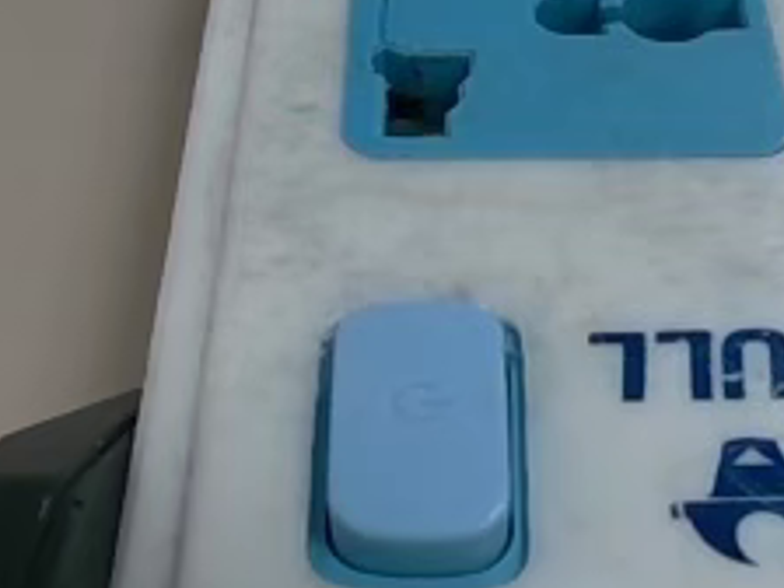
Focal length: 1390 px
**Assuming the axes x forward, y left, z up, what is the location of the blue switch in mm relative to the camera?**
(81, 0, -5)

